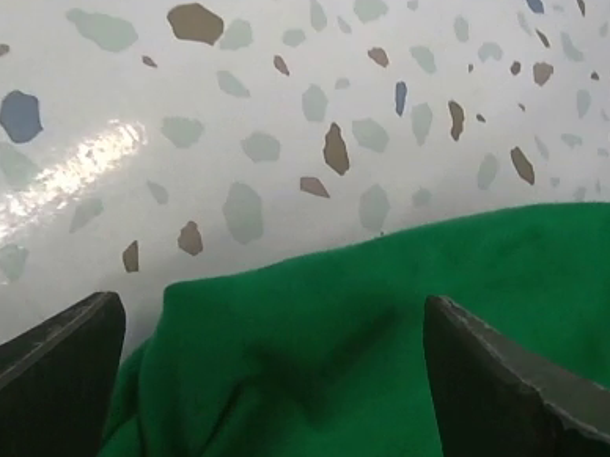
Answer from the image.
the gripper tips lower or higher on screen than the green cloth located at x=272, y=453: higher
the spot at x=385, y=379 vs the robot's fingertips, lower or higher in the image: lower
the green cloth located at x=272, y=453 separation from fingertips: 5.5 centimetres
